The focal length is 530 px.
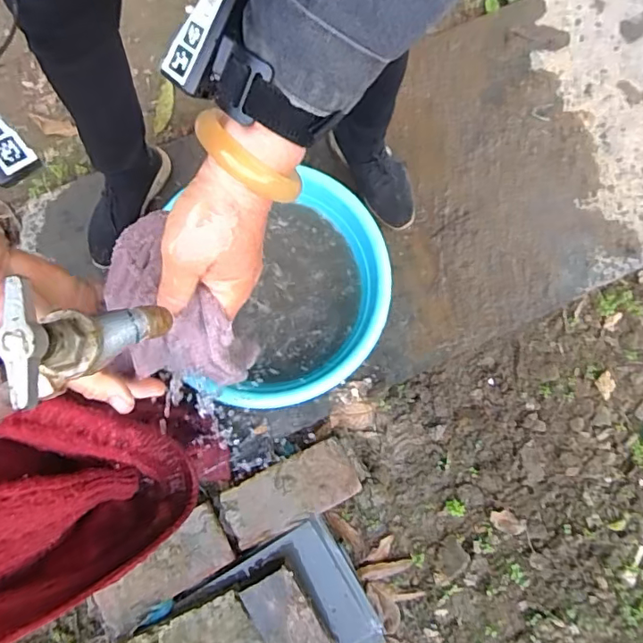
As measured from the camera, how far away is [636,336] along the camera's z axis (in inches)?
43.73

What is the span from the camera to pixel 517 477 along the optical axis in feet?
3.481

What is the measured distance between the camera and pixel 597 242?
1113 mm

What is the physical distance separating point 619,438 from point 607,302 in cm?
28.2

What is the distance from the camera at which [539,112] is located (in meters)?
1.164

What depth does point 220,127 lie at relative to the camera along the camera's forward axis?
305 millimetres

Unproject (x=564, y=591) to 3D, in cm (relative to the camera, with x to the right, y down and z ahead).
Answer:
(48.1, 53.4, 104.3)

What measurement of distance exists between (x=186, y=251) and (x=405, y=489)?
853mm

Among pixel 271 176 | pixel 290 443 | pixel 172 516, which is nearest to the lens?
pixel 271 176

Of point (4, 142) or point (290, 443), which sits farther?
point (290, 443)

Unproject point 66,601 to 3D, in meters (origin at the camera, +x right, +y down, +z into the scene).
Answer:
(-0.174, 0.191, 0.360)

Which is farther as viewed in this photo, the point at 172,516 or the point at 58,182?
the point at 58,182

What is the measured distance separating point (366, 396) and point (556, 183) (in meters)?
0.615

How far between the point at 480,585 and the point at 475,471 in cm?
21.8

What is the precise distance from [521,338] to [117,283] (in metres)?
0.911

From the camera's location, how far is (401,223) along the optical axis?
1074 millimetres

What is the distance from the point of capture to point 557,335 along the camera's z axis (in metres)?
1.092

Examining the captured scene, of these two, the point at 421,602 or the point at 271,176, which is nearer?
the point at 271,176

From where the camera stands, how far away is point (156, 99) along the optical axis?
119.8cm

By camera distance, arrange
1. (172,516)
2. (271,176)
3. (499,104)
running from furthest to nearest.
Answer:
(499,104)
(172,516)
(271,176)

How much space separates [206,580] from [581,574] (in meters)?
0.729

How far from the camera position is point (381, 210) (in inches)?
41.81

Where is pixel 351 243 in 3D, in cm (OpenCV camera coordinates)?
(5.4, -14.2, 95.8)
